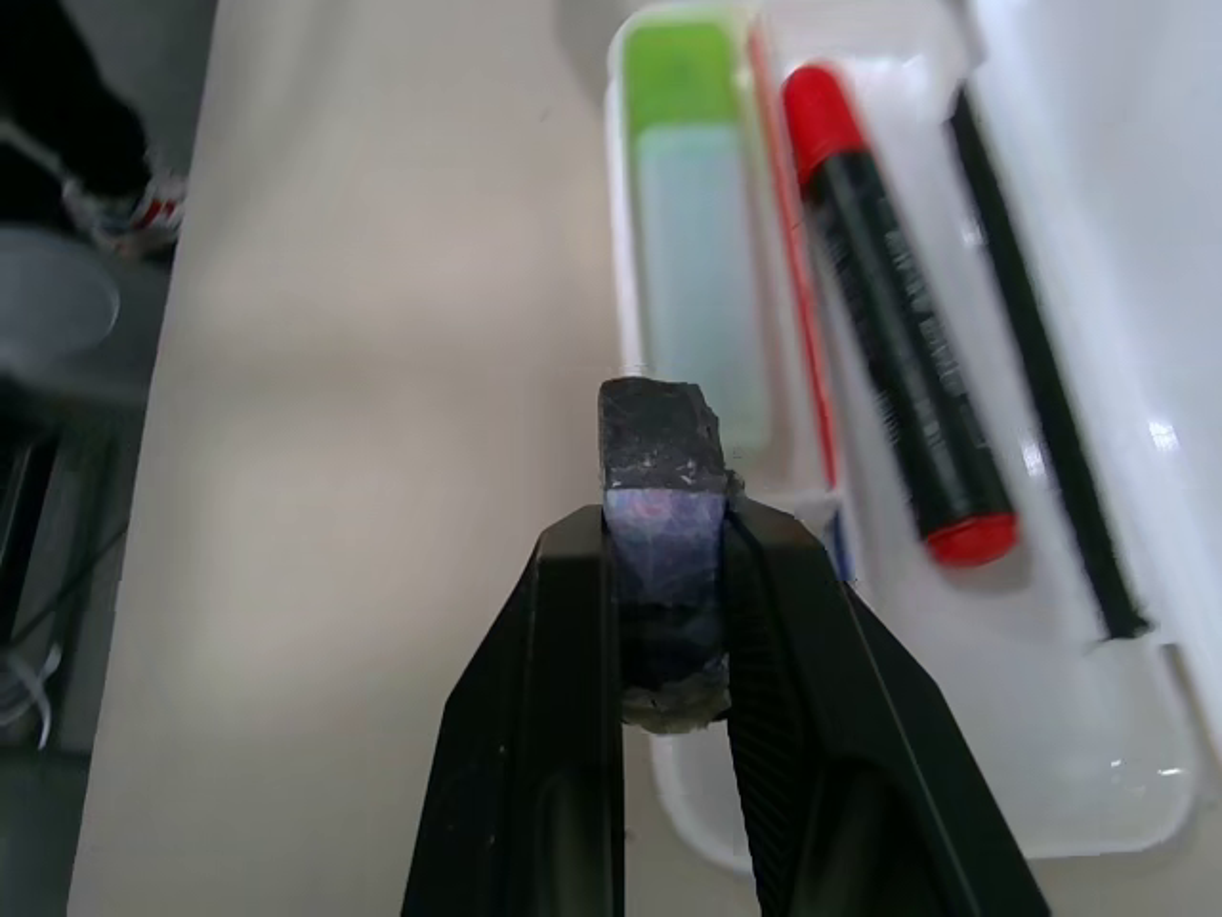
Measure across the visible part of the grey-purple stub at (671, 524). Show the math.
True size: about 4.7 cm
Opposite edges: (662, 382), (686, 731)
Size in pixels = sqrt((686 - 662)^2 + (731 - 382)^2) = 350 px
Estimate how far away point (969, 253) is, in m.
0.178
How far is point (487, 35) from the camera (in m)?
0.218
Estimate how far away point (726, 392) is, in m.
0.166
